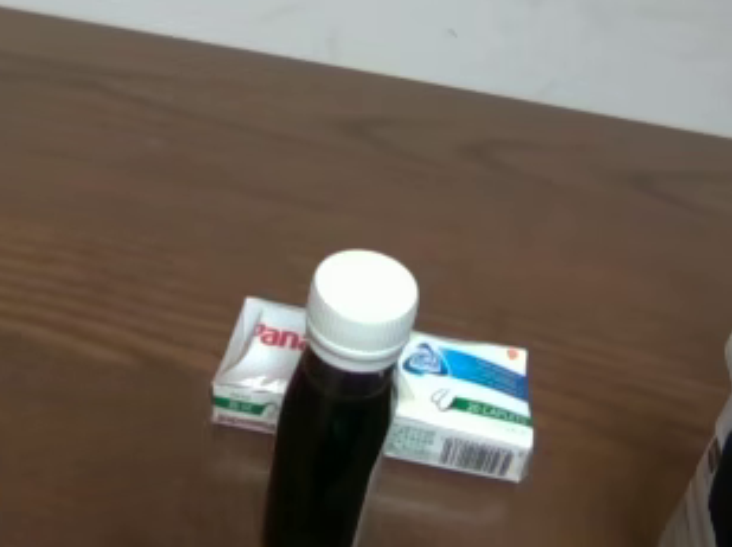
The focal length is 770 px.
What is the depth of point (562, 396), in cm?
34.2
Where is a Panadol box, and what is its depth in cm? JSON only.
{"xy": [463, 425], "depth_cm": 28.1}
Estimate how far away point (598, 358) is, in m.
0.367
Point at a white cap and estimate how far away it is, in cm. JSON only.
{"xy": [363, 294], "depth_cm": 20.9}
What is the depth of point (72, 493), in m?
0.270
